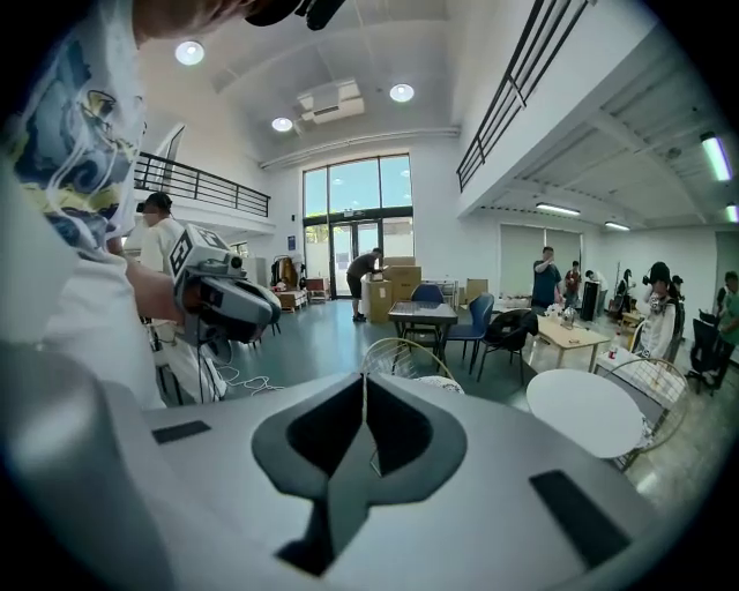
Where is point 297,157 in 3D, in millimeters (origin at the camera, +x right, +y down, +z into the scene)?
(-2202, -4160, 4432)

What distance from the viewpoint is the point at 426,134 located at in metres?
3.56

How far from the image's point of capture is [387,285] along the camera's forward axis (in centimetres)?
356.5

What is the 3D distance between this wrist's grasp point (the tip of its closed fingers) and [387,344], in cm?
239.5

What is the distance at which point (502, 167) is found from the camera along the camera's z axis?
1.79 m

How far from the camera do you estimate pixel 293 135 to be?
4099 millimetres

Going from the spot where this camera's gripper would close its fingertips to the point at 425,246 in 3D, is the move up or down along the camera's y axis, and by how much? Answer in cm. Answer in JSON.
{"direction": "up", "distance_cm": 122.7}

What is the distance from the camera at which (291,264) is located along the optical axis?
522.4 cm

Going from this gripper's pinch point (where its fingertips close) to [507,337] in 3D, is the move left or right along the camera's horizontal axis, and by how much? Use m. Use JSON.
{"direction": "right", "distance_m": 1.218}

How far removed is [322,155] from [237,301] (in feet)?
20.49

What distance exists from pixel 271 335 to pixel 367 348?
1.75 metres

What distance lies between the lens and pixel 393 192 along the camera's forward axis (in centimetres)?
452.2

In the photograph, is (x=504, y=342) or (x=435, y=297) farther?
(x=435, y=297)

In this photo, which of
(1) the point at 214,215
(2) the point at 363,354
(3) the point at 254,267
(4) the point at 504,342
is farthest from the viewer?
(3) the point at 254,267

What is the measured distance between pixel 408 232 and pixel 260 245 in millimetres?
5061

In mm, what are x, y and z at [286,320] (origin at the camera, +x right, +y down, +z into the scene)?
(-1811, 638, 3664)

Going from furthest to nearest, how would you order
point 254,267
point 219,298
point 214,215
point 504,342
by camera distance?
point 254,267
point 214,215
point 504,342
point 219,298

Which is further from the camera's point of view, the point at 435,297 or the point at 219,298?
the point at 435,297

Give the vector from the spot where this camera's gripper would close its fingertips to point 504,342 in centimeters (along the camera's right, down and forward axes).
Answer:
(120.1, 39.4, 118.3)

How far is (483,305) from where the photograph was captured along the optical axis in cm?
154.4

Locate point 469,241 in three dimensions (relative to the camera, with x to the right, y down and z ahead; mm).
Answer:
(2605, -1289, 4077)

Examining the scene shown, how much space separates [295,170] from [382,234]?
12.195ft

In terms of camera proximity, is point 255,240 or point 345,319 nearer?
point 345,319

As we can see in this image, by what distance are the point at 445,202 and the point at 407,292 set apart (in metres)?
2.65

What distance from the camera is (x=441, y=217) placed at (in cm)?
413.9

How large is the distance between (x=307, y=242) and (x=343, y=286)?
6.149 feet

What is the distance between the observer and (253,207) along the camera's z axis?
4.74 metres
